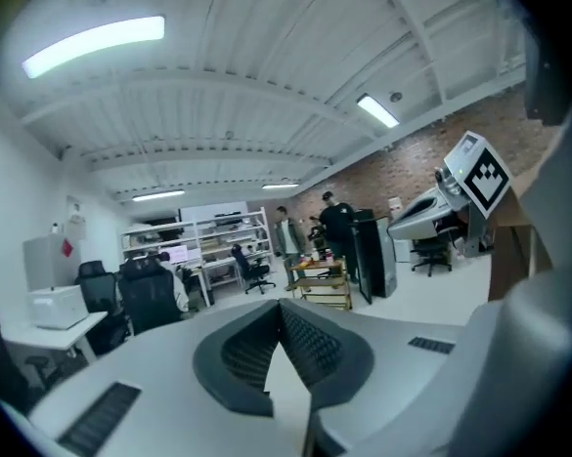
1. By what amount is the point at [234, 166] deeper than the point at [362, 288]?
2.20 m
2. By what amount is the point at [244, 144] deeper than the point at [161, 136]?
1.14 m
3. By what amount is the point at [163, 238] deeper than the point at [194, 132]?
2.76 m
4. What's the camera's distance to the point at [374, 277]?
2.28 m
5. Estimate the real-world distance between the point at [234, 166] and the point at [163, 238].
4.61 m
